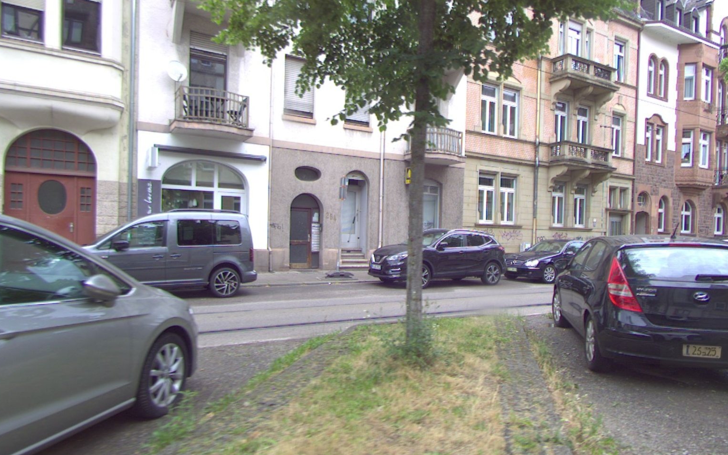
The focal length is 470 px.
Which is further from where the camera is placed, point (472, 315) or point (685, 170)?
point (685, 170)

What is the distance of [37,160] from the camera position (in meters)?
12.2

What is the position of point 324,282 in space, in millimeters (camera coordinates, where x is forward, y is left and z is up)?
(12429, 1053, -1409)

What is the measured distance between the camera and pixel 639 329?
4.46 m

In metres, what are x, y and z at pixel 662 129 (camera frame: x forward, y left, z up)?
(26.58, -17.03, 5.39)

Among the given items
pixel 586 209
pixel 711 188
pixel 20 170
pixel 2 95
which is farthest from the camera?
pixel 711 188

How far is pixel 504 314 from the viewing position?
7375 millimetres

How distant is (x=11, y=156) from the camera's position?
39.0ft

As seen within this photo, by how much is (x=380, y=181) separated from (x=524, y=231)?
26.2 feet

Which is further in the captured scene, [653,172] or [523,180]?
[653,172]

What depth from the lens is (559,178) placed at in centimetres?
2229

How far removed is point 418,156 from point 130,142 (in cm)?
1122

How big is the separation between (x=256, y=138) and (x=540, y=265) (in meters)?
9.81

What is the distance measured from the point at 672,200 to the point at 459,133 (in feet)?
55.7

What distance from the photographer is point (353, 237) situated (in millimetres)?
17558

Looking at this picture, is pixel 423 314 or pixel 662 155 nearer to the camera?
pixel 423 314

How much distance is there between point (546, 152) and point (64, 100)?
60.7 feet

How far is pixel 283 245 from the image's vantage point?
1538 cm

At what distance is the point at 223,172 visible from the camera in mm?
14925

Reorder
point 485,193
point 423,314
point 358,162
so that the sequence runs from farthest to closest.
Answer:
point 485,193, point 358,162, point 423,314

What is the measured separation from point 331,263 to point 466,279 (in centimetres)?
472

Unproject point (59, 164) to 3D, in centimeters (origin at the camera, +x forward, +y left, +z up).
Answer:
(1239, 798, 157)

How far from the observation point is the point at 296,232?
15991 millimetres
